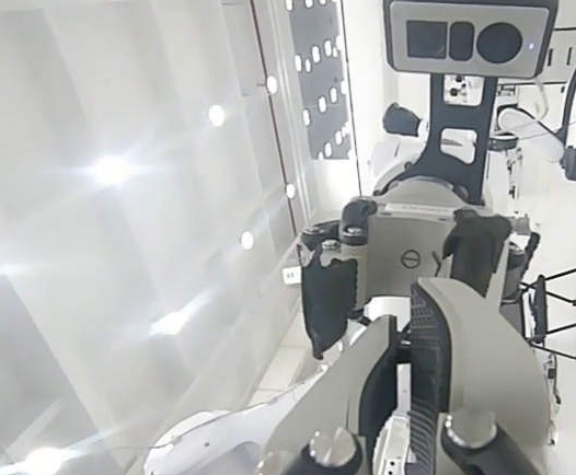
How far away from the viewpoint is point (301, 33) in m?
7.822

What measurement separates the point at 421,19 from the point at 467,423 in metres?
0.174

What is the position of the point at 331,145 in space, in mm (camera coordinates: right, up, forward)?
(781, 1421, 8147)

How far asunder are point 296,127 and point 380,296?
323.29 inches

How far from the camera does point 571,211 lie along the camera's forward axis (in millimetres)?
3522

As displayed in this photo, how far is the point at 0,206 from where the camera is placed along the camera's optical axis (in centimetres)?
508.6

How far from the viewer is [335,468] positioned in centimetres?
7.8

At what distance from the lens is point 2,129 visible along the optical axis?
518.6 cm

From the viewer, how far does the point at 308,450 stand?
82 millimetres

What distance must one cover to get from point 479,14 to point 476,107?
0.208 ft

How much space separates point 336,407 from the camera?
9.4 cm

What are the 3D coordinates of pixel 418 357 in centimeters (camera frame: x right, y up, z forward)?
(3.0, -2.8, 10.6)

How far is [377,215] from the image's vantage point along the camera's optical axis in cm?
22.0

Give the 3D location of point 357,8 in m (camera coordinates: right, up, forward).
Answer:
(1.059, 3.112, 7.239)

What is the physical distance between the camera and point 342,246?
213 millimetres
